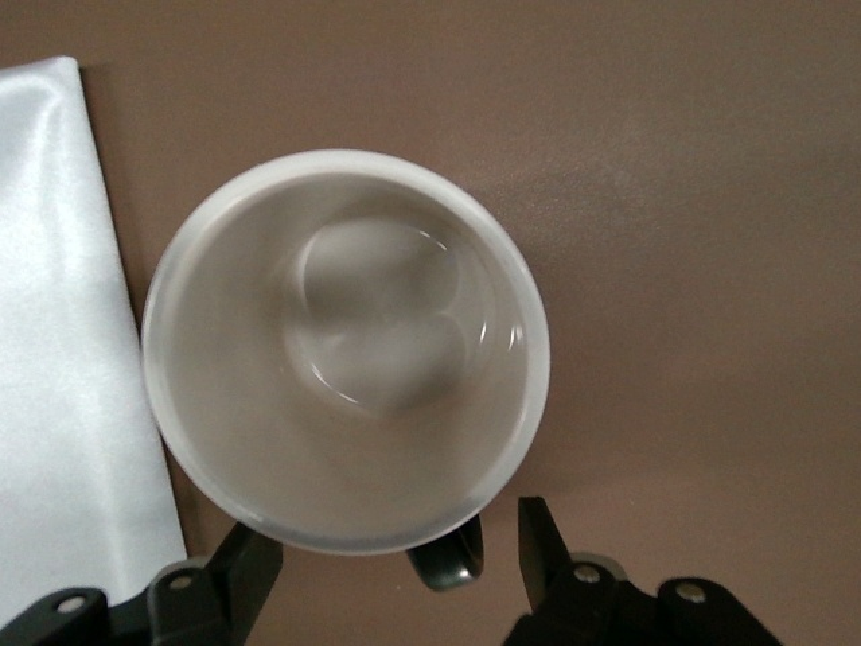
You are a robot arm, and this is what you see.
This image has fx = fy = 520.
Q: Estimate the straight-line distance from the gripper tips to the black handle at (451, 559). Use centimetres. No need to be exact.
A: About 2 centimetres from the black handle at (451, 559).
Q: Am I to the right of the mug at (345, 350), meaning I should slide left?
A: yes
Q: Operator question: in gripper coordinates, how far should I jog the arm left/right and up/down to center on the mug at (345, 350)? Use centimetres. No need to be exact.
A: It's 2 centimetres to the left and 4 centimetres up in the gripper's frame.
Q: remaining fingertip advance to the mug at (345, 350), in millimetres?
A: I'd say 50 millimetres.
